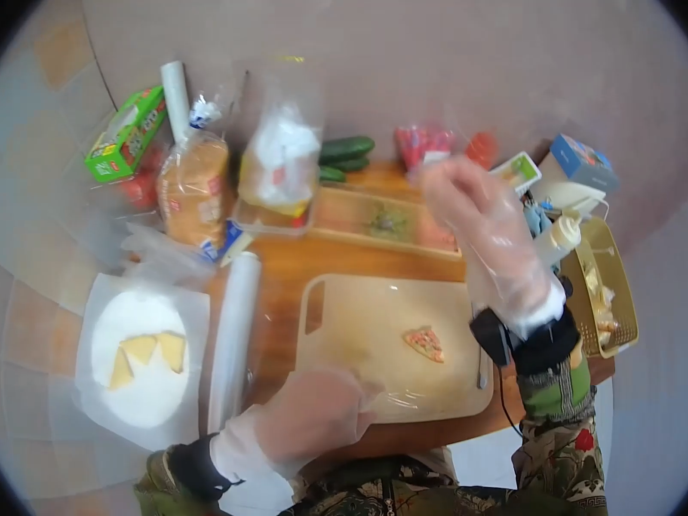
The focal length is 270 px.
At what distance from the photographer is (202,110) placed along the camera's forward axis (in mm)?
304

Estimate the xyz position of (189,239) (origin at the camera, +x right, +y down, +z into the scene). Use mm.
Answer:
(-265, -34, 398)

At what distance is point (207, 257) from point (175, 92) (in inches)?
12.20

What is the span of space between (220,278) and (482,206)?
411 mm

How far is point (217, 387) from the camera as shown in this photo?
1.034 ft

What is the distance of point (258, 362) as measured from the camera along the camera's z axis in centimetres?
35.9

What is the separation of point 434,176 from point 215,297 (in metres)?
0.390

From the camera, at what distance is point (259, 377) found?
13.67 inches

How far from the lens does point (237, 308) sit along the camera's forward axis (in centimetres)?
36.8

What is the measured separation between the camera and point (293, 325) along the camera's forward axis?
39.0 centimetres

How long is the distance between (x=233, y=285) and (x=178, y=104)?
0.340 meters

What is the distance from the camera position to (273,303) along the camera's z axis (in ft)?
1.318

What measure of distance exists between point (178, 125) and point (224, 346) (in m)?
0.386

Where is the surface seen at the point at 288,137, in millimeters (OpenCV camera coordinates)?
(-75, -163, 328)

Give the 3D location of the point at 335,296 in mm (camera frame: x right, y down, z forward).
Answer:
(-13, 63, 429)

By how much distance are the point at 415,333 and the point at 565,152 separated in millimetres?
521

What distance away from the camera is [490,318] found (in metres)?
0.212

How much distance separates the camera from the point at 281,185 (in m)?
0.375
